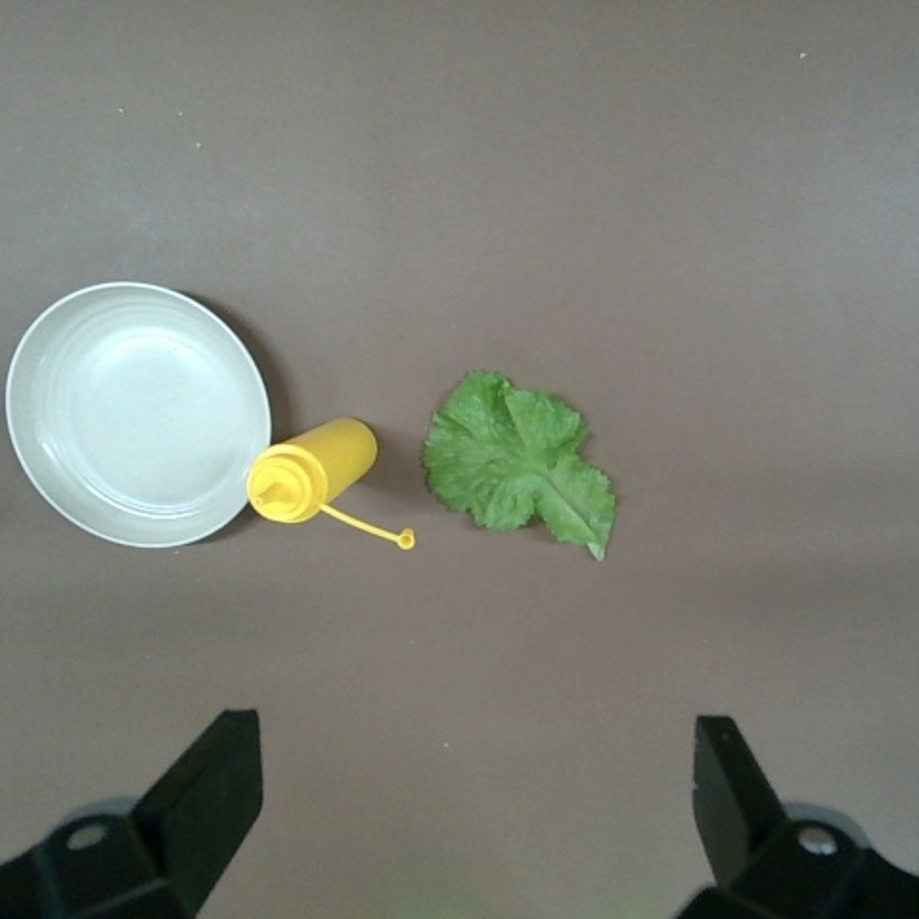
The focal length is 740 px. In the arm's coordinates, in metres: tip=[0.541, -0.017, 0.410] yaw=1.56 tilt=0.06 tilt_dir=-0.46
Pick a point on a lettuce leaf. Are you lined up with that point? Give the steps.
Lettuce leaf: at (500, 458)
Going straight down, the gripper lands at: (527, 452)
Offset right in the image ≈ -0.020 m
Offset up in the image ≈ -0.004 m
Image right, in the arm's axes = (cos(yaw), sin(yaw)) = (cos(1.56), sin(1.56)) = (0.011, 1.000)
Image up, in the arm's axes = (-sin(yaw), cos(yaw)) = (-1.000, 0.011)
Move = offset right · image right + offset up · image up = -0.020 · (0.011, 1.000) + (-0.004) · (-1.000, 0.011) = (0.004, -0.020) m
New position = tip + move = (0.541, -0.017) + (0.004, -0.020) = (0.545, -0.037) m
Distance to move = √(0.004² + (-0.020)²) = 0.02040 m
Lined up (within 0.02 m)? 0.02040 ≥ 0.02, so no
